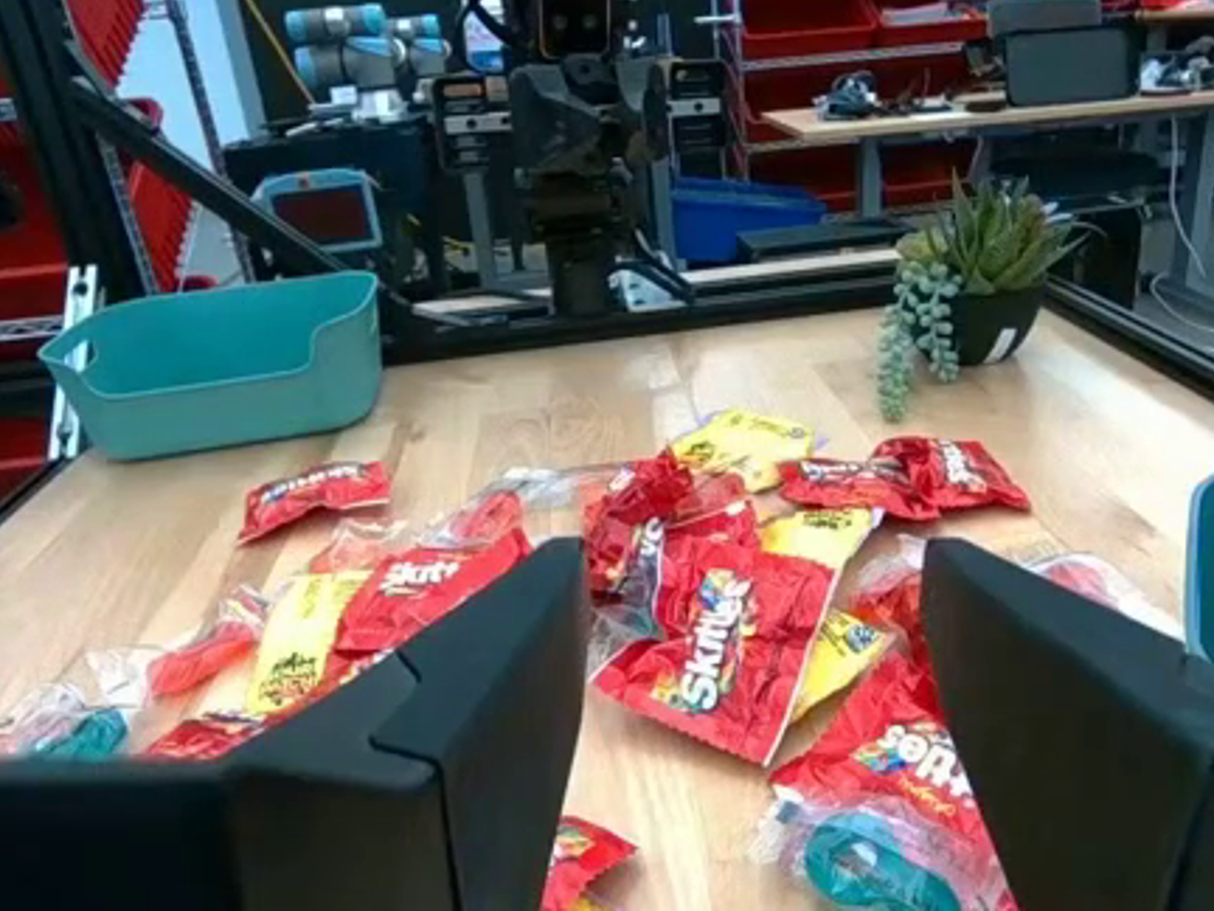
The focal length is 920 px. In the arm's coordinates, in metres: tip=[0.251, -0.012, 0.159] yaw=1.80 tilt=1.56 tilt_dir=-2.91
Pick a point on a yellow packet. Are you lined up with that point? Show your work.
Yellow packet: pixel (310, 605)
Going straight down, the gripper lands: below the picture
Offset right in the picture ≈ -0.182 m
Offset up in the picture ≈ 0.238 m
Picture right, in the arm's axes = (cos(yaw), sin(yaw)) = (cos(1.80), sin(1.80)) = (-0.227, 0.974)
Picture up, in the arm's axes = (-sin(yaw), cos(yaw)) = (-0.974, -0.227)
Move = offset right * picture right + offset up * picture up = -0.182 * (-0.227, 0.974) + 0.238 * (-0.974, -0.227) = (-0.190, -0.231) m
Target = tip + move = (0.251, -0.012) + (-0.190, -0.231) = (0.061, -0.243) m
Distance to move = sqrt((-0.190)^2 + (-0.231)^2) = 0.299 m
Lined up (within 0.02 m)? 0.299 >= 0.02, so no
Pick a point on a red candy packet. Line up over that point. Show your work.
Red candy packet: pixel (347, 485)
Going straight down, the gripper lands: below the picture
Offset right in the picture ≈ -0.211 m
Offset up in the picture ≈ 0.368 m
Picture right, in the arm's axes = (cos(yaw), sin(yaw)) = (cos(1.80), sin(1.80)) = (-0.227, 0.974)
Picture up, in the arm's axes = (-sin(yaw), cos(yaw)) = (-0.974, -0.227)
Move = offset right * picture right + offset up * picture up = -0.211 * (-0.227, 0.974) + 0.368 * (-0.974, -0.227) = (-0.311, -0.289) m
Target = tip + move = (0.251, -0.012) + (-0.311, -0.289) = (-0.060, -0.301) m
Distance to move = sqrt((-0.311)^2 + (-0.289)^2) = 0.425 m
Lined up before the move (within 0.02 m)? 0.425 >= 0.02, so no
